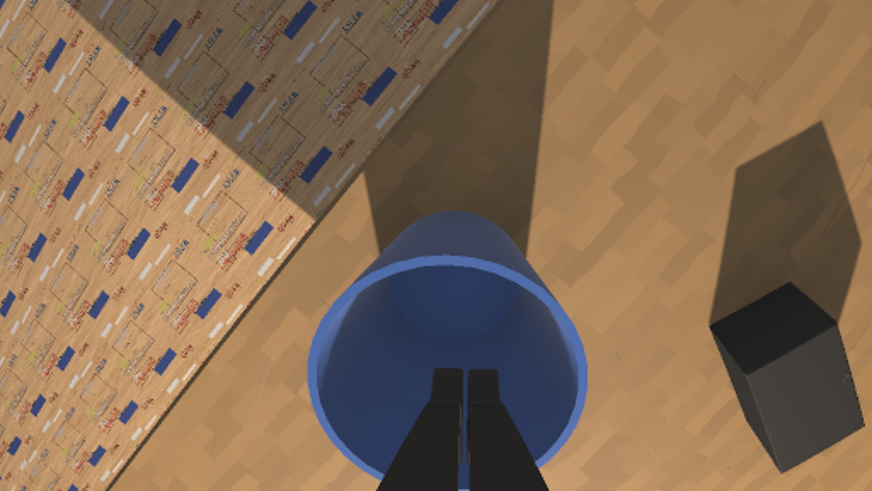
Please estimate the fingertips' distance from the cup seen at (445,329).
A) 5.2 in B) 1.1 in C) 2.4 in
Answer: A
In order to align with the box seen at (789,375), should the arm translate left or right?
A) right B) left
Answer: A
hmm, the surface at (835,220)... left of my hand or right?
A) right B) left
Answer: A
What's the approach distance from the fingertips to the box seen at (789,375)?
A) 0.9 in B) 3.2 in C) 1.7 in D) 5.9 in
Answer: B
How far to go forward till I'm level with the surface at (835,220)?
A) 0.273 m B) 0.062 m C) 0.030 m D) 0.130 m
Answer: D
